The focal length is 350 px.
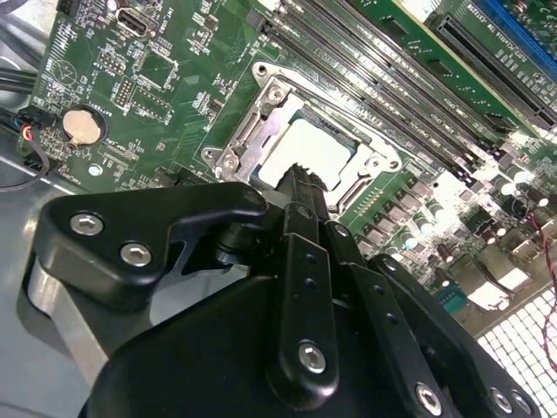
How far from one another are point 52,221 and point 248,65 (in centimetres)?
13.7

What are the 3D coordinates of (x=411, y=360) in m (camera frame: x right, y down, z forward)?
(0.028, 0.032, 0.071)

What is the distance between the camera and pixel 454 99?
0.601ft

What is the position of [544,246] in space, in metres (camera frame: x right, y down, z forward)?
(0.154, 0.022, 0.196)

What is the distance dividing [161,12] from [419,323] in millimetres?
173

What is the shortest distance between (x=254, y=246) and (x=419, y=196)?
142 mm

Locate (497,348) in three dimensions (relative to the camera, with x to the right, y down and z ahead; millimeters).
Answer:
(140, 90, 217)

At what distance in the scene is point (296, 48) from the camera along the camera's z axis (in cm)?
17.2

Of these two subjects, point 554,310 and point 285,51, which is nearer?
point 285,51

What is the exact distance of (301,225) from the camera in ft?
0.375

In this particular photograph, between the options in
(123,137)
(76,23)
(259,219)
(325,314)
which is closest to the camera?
(325,314)

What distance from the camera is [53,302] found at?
0.071 m

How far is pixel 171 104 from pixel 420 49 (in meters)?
0.128

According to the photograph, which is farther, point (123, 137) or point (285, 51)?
point (123, 137)

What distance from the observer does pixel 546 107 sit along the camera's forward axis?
18.0 centimetres

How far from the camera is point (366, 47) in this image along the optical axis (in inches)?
6.72

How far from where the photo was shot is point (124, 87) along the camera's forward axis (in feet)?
0.598

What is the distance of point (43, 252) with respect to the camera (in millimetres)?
67

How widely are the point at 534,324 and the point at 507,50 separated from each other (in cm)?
15.8

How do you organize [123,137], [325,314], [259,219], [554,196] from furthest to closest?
[554,196], [123,137], [259,219], [325,314]

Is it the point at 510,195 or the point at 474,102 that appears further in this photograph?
the point at 510,195

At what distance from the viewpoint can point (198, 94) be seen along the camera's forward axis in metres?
0.184

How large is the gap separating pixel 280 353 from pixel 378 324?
0.093 feet
